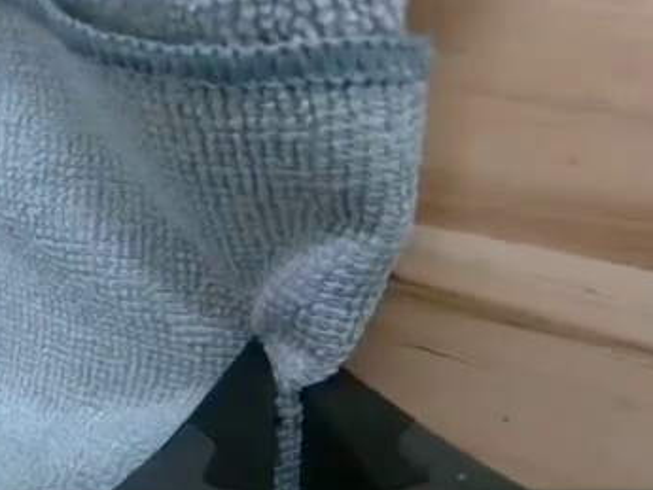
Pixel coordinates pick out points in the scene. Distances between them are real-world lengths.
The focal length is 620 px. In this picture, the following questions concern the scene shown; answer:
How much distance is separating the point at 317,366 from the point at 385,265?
0.02 meters

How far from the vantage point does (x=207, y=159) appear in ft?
0.33

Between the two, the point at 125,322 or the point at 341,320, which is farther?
the point at 125,322

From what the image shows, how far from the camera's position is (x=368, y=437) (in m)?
0.07

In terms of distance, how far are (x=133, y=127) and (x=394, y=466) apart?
0.07 meters

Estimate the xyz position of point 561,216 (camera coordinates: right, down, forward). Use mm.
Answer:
(32, -4, 91)

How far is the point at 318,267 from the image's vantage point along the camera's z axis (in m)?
0.10

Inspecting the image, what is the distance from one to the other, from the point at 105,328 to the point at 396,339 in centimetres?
6.0

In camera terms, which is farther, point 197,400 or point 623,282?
point 197,400

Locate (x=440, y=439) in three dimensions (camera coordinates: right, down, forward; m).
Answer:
(0.013, 0.022, 0.072)

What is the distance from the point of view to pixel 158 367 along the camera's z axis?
118mm

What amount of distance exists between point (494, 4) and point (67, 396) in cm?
11.0

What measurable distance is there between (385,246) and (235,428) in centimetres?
3.8

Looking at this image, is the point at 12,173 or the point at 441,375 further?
the point at 12,173

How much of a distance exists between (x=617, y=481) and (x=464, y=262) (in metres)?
0.04

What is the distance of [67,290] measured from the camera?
4.81 inches

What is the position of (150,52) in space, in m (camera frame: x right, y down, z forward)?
(-0.028, -0.031, 0.096)

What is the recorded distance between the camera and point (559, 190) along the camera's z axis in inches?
3.57

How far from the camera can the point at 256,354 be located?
9.9 centimetres

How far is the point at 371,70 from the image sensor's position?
0.09 m

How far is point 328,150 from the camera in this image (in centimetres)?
9.3
